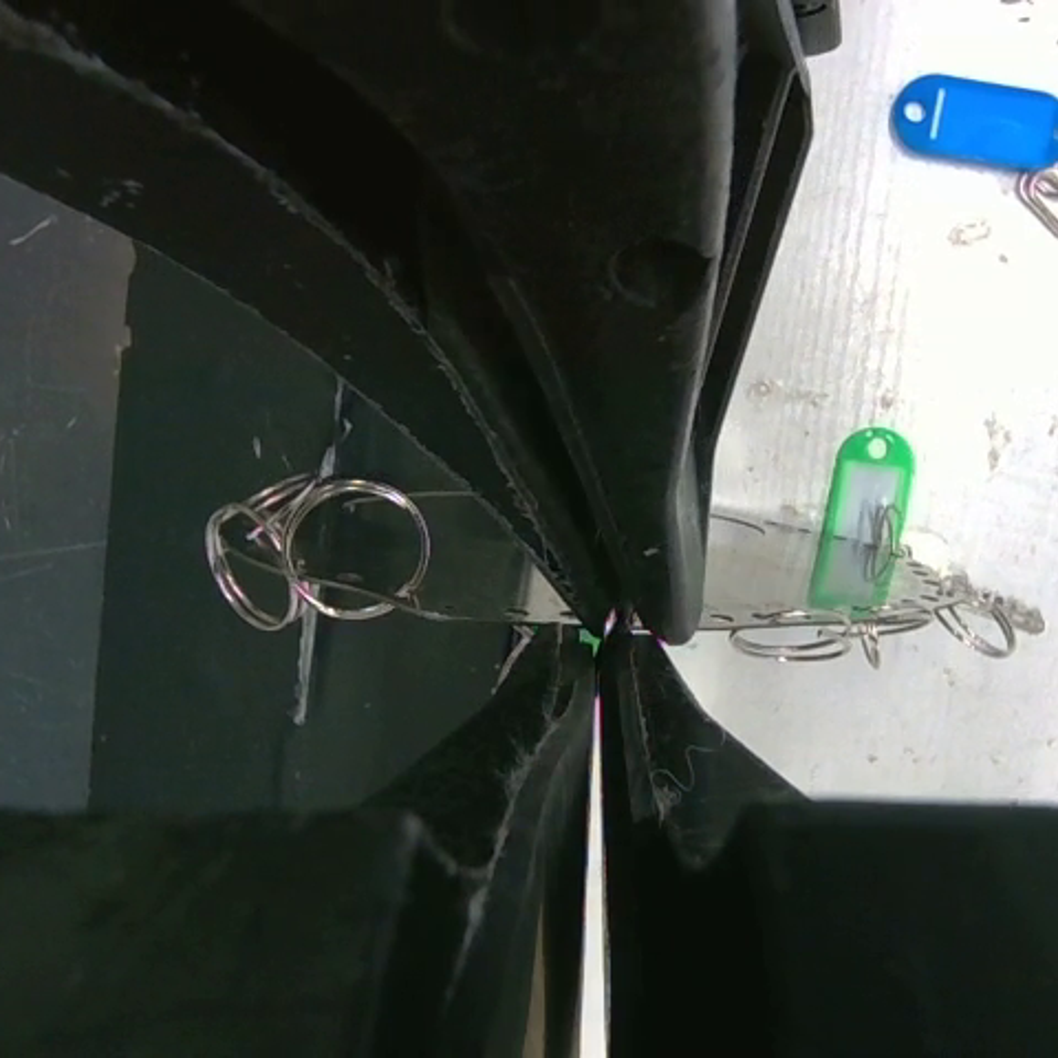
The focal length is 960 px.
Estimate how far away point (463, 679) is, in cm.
30.3
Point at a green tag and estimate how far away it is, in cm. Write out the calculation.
Location: (871, 483)
Opposite edges: (847, 606), (883, 429)
Size in the image = √((883 − 847)² + (606 − 429)²) = 181 px
Actual size ≈ 5.4 cm
Distance from the camera = focal length × actual size ÷ size in the image = 960 × 5.4 ÷ 181 = 28.6 cm
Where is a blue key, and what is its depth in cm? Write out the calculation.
Location: (981, 122)
Opposite edges: (976, 165), (989, 84)
Size in the image = √((989 − 976)² + (165 − 84)²) = 82 px
Actual size ≈ 2.2 cm
Distance from the camera = focal length × actual size ÷ size in the image = 960 × 2.2 ÷ 82 = 25.8 cm
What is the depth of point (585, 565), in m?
0.126
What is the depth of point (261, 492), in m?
0.298
